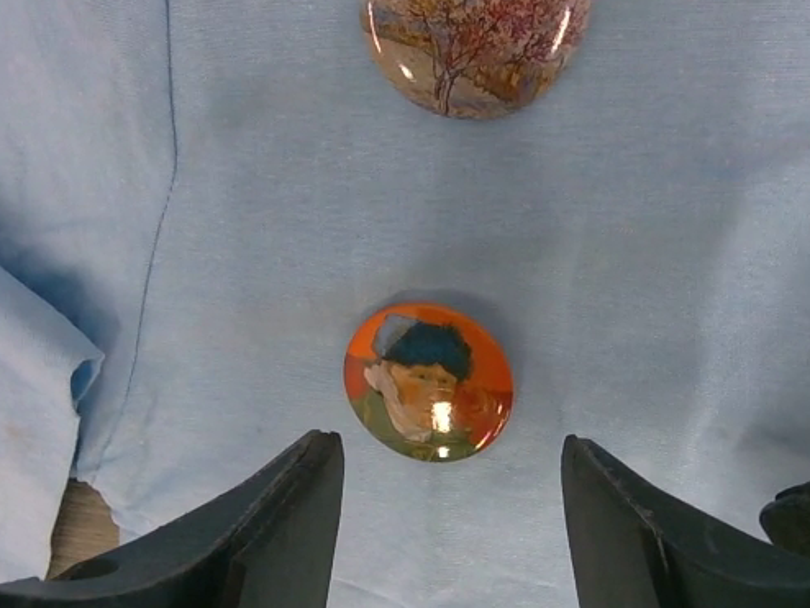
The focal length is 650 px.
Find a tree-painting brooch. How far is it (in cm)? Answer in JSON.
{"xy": [473, 40], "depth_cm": 12.5}
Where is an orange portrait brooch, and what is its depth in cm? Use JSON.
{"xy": [428, 384], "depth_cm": 15.8}
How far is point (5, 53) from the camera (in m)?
0.145
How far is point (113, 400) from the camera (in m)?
0.178
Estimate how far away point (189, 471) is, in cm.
18.5
